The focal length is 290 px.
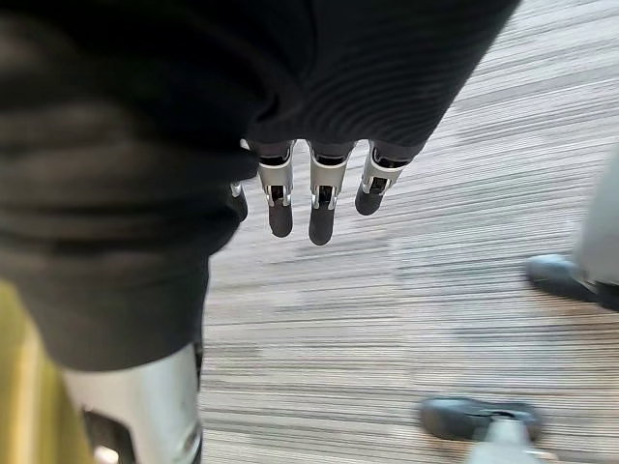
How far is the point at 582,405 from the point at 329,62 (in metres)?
0.630

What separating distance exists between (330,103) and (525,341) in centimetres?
57.9

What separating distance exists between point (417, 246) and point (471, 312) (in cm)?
14.9

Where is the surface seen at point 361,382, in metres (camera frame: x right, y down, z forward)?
(0.116, 0.268, 0.563)

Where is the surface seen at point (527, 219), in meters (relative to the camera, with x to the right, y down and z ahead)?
(0.392, -0.042, 0.502)

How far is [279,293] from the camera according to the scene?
0.660m

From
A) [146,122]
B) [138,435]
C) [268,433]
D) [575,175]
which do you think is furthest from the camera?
[268,433]

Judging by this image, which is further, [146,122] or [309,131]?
[309,131]

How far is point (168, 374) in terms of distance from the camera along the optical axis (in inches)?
2.39

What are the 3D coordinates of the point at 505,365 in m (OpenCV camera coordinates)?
(0.337, 0.202, 0.479)

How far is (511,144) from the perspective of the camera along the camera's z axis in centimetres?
53.3

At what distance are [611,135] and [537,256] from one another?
23.8 centimetres

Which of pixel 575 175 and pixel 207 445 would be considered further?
pixel 207 445

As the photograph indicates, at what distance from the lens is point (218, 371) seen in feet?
2.258

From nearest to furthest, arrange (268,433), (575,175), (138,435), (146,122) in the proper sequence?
(146,122) → (138,435) → (575,175) → (268,433)

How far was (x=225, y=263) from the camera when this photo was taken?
28.72 inches

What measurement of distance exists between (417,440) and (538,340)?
0.264 metres

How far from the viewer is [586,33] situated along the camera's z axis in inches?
20.09

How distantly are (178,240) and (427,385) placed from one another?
23.04 inches

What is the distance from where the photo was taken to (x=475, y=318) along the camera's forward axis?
507 mm

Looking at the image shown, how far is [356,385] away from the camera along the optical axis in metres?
0.565

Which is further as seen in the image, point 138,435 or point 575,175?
point 575,175

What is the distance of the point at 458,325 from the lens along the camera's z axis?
20.30 inches
